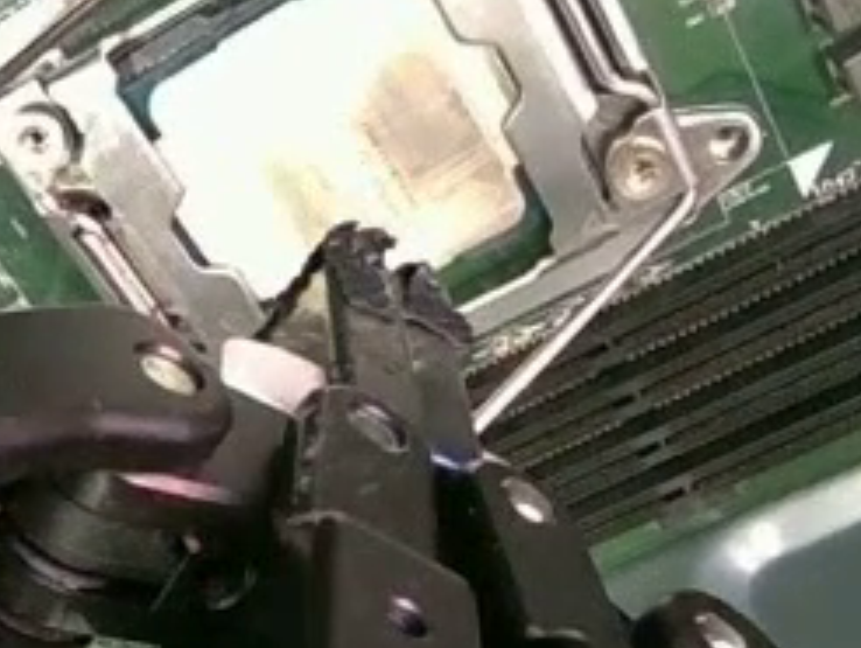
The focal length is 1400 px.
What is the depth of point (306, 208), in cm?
19.4
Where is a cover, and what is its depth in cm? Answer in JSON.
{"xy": [554, 26], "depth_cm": 18.2}
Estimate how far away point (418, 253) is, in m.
0.197
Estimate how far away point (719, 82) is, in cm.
19.1
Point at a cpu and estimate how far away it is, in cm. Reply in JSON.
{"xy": [327, 120], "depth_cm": 18.7}
